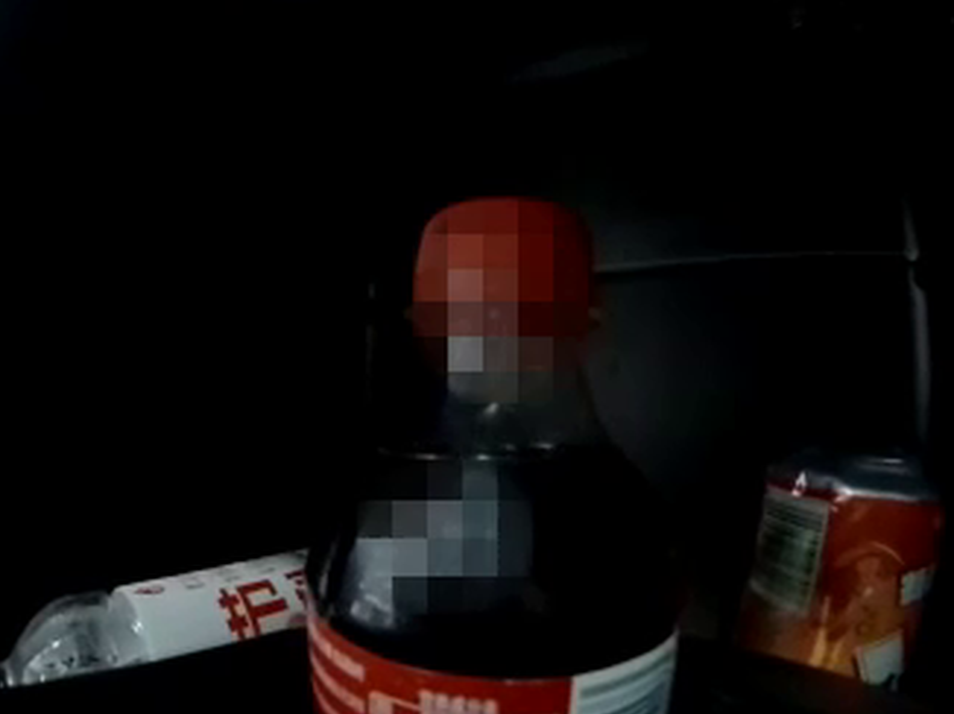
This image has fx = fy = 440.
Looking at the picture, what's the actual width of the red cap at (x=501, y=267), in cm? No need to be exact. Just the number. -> 3
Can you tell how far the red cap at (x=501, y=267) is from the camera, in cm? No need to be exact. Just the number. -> 6
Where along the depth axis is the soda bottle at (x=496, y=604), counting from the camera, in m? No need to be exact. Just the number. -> 0.05
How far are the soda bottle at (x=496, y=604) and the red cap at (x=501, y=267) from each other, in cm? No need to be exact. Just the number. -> 5
